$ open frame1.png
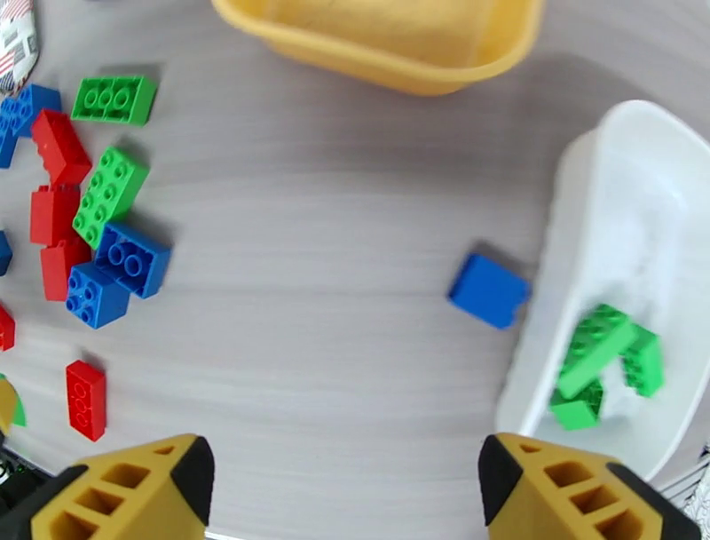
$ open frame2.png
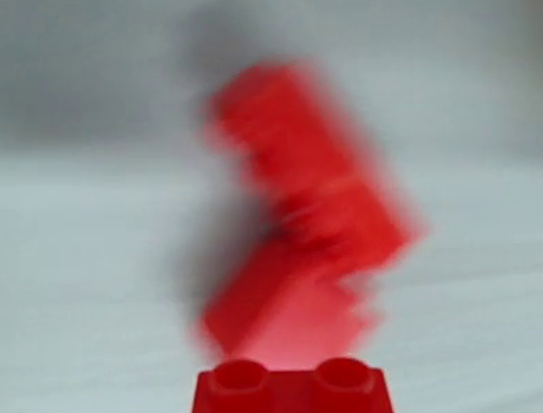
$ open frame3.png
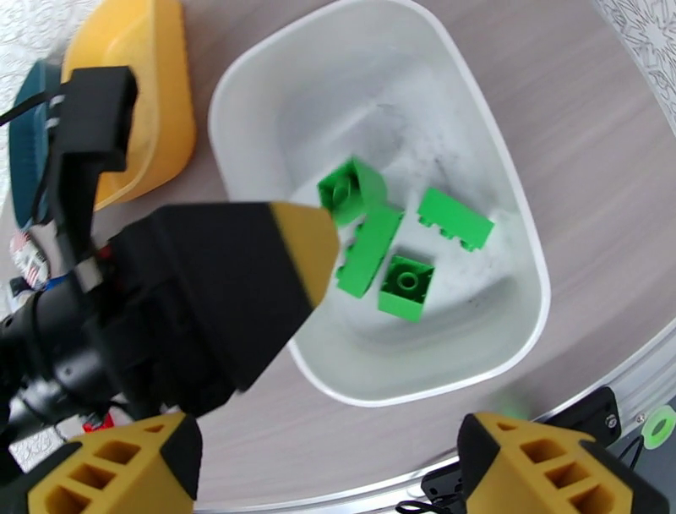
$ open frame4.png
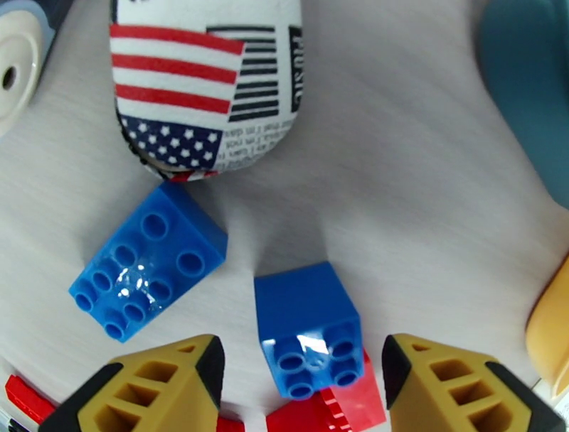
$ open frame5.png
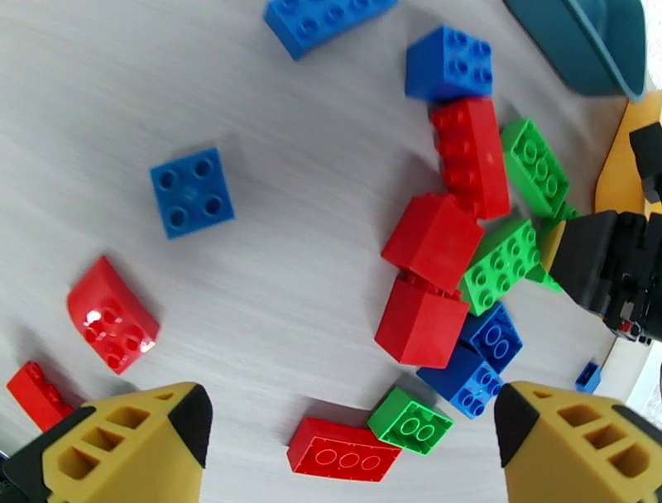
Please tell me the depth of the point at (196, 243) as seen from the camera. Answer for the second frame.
~0.174m

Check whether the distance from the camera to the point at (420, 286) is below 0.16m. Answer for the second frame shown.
nope

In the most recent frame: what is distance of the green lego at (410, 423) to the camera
~0.192m

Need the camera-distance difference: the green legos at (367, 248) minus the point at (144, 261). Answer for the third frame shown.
~0.138m

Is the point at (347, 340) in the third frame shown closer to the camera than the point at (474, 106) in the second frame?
nope

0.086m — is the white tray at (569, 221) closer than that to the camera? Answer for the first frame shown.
nope

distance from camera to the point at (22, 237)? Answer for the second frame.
~0.152m

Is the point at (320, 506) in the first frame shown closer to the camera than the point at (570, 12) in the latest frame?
nope

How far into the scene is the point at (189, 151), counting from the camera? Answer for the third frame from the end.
~0.289m

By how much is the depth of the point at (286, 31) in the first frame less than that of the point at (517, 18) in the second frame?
0.078m

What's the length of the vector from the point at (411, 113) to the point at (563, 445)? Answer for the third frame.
~0.230m

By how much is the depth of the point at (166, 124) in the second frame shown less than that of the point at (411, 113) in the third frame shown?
0.073m

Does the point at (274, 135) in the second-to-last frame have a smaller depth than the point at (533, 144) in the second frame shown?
yep

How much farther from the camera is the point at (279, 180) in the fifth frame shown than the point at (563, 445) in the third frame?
0.103m

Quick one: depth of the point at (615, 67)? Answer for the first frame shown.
~0.183m

